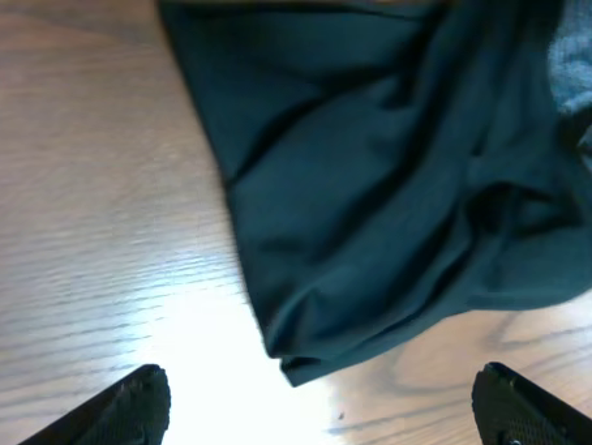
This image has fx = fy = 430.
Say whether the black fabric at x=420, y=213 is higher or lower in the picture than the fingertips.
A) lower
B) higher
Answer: B
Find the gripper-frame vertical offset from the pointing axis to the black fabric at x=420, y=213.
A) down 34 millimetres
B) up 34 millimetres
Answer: A
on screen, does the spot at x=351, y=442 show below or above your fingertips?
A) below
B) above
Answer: A
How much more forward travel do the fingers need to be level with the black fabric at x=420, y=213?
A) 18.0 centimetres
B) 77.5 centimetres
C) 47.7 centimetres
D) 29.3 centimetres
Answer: A
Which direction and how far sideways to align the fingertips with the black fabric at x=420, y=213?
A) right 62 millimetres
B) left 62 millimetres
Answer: A
